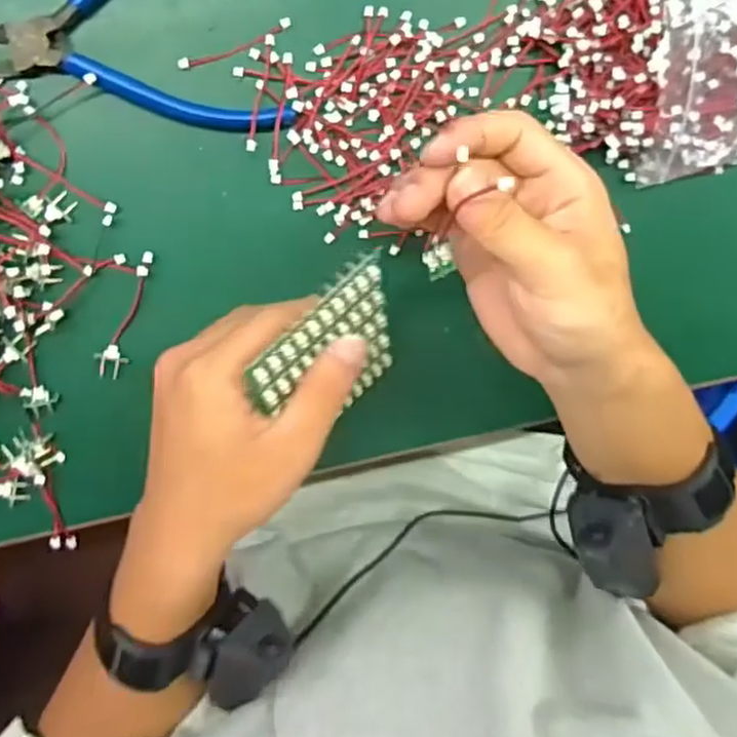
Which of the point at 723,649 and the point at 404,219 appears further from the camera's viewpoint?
the point at 723,649

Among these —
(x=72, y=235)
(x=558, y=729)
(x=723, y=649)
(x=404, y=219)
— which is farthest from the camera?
(x=723, y=649)

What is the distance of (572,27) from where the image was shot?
33.5cm

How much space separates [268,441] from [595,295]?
5.69 inches

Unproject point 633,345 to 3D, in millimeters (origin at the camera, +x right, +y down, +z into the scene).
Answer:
(108, -12, 291)

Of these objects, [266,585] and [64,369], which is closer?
[64,369]

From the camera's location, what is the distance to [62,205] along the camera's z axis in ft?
1.072

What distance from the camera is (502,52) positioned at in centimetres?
34.3

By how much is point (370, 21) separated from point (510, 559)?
0.315 meters

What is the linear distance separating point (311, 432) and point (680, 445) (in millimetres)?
172

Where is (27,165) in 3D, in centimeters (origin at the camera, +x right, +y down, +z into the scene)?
(-16.4, -9.9, 32.0)

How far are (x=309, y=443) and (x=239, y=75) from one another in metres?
0.181

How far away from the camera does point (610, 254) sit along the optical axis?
0.900 ft

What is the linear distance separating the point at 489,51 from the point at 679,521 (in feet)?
0.821

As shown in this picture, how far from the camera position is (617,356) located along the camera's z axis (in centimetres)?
29.1

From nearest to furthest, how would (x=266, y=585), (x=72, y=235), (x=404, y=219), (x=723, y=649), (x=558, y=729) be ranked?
(x=404, y=219)
(x=558, y=729)
(x=72, y=235)
(x=723, y=649)
(x=266, y=585)

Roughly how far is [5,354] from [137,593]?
5.17 inches

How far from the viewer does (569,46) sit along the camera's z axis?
0.339m

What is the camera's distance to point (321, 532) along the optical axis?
539 millimetres

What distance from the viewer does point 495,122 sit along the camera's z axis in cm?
26.6

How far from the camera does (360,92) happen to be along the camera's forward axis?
335 mm

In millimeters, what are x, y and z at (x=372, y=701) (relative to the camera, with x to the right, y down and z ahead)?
(0, 145, 324)

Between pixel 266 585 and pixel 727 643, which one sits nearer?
pixel 727 643
